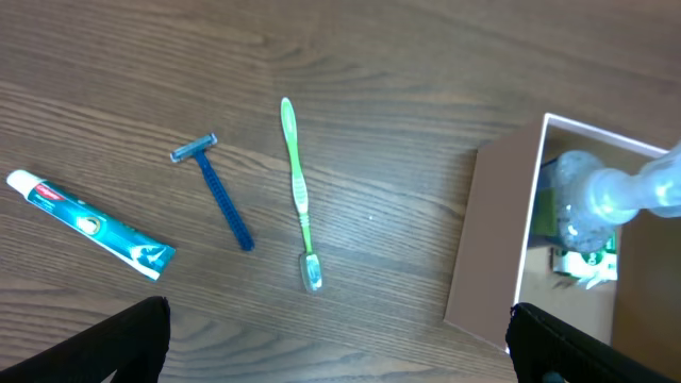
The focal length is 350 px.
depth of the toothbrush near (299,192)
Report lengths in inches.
12.8
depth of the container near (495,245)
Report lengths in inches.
11.3
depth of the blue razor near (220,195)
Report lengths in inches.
12.6
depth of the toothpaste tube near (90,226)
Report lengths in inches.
11.4
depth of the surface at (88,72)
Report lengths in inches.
12.9
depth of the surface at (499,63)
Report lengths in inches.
15.4
